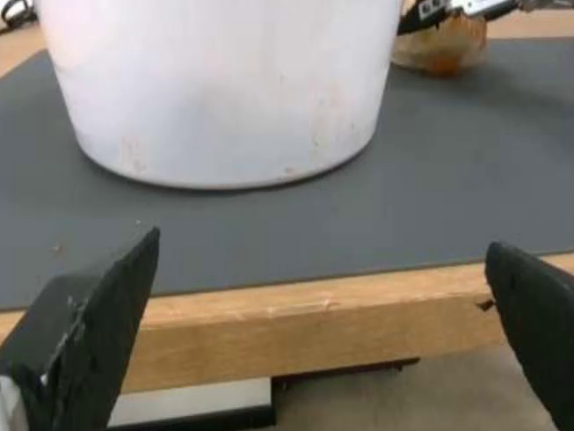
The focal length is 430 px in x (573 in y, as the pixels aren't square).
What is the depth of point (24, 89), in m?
0.353
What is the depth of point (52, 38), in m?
0.208
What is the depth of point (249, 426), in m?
1.127
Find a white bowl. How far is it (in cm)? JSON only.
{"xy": [218, 53], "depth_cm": 17.9}
